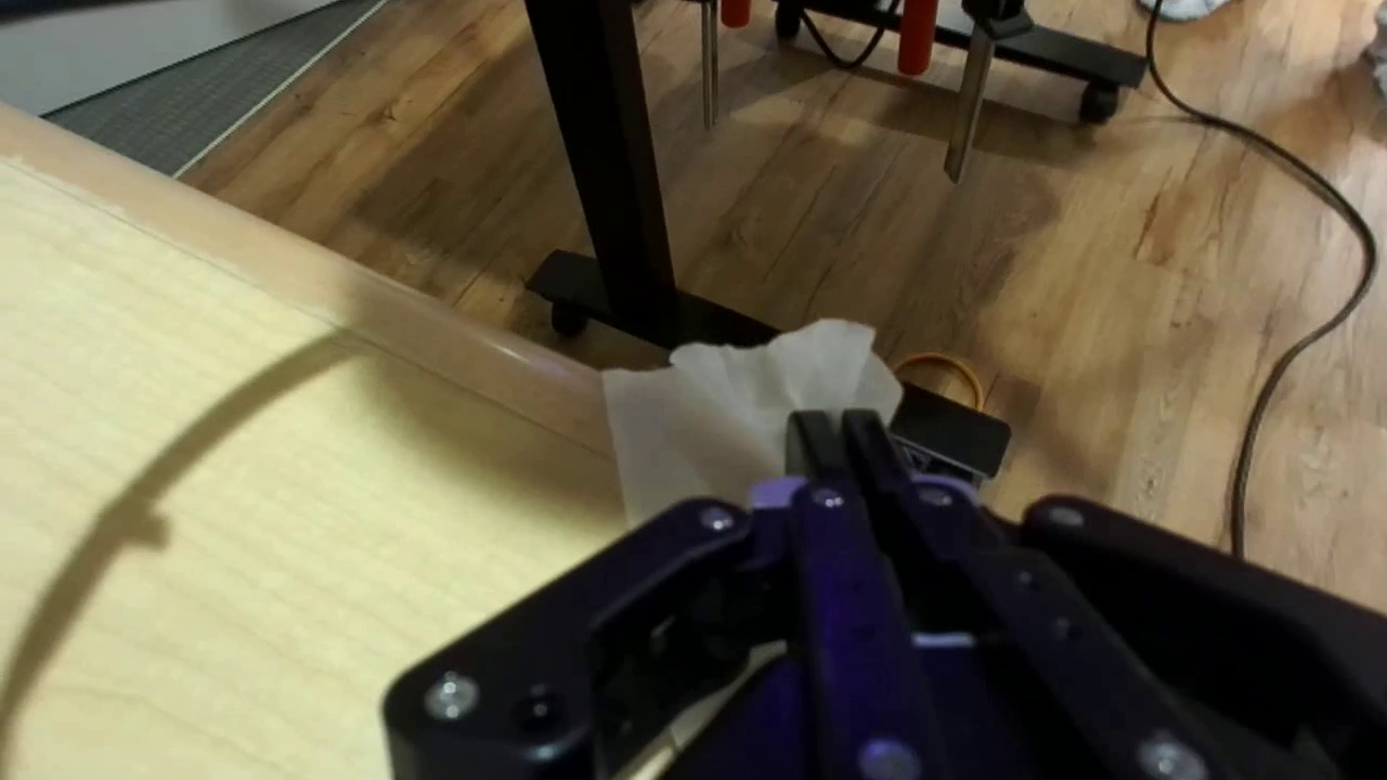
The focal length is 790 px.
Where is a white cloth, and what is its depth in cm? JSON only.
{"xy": [695, 434], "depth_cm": 17.9}
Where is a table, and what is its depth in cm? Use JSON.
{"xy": [216, 489], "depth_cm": 19.2}
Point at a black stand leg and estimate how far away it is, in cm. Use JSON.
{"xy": [606, 153], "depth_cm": 79.3}
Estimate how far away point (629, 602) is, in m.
0.102
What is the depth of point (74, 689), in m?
0.169
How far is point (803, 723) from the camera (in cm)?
8.0
